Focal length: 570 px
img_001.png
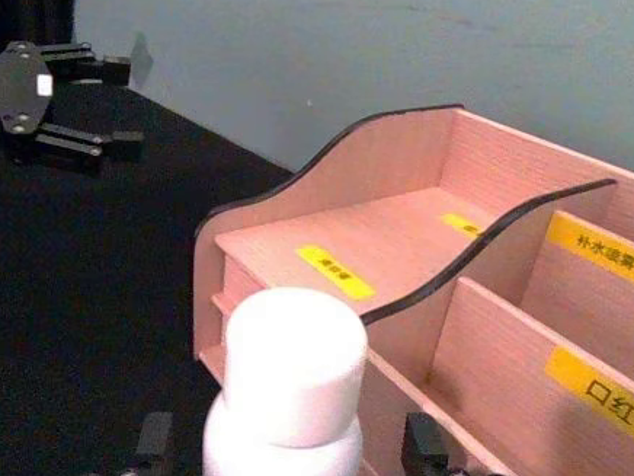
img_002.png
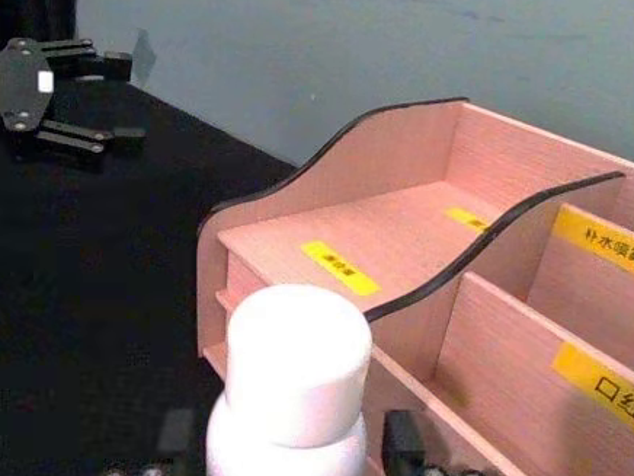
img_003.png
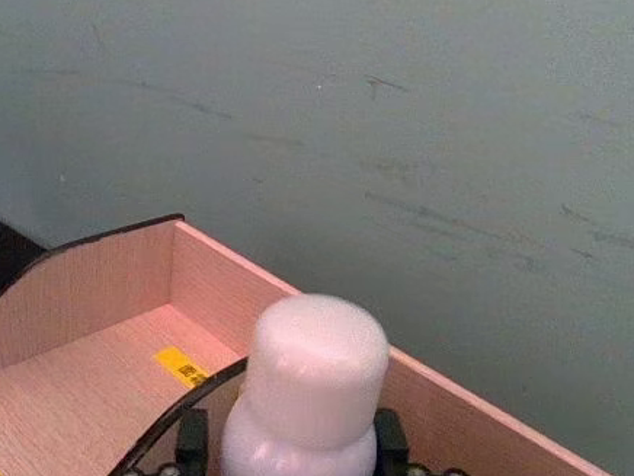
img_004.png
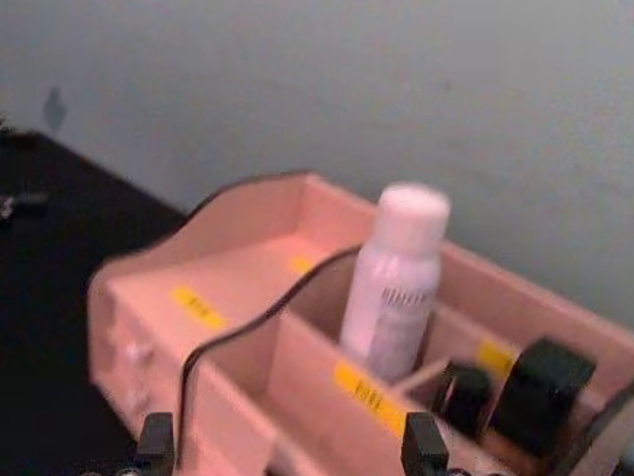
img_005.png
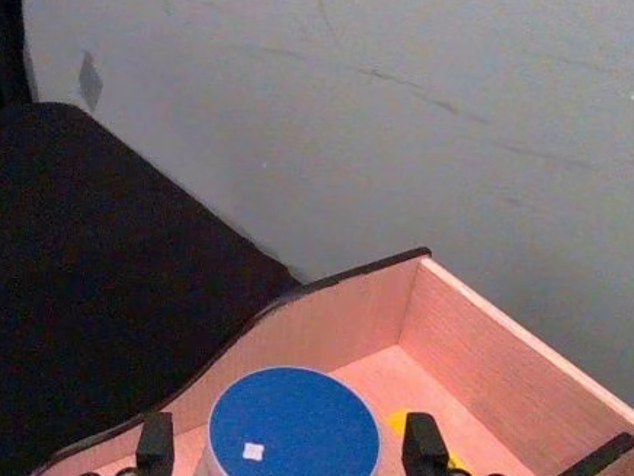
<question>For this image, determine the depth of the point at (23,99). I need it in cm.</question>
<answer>83.2</answer>
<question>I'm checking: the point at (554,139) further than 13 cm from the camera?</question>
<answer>yep</answer>
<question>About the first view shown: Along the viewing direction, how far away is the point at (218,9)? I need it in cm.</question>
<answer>63.6</answer>
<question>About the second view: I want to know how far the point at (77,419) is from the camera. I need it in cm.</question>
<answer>28.3</answer>
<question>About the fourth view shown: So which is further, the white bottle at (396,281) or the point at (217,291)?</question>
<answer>point at (217,291)</answer>
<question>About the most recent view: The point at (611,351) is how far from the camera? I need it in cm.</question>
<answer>29.4</answer>
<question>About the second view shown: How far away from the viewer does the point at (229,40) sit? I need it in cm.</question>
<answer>63.9</answer>
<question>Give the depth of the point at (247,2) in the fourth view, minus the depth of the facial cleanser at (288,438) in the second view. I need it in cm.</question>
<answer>41.5</answer>
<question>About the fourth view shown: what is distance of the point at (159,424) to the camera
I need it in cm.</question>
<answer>14.8</answer>
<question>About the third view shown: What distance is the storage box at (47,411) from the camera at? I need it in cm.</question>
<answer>24.0</answer>
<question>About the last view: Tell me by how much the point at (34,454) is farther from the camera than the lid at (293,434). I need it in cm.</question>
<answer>16.3</answer>
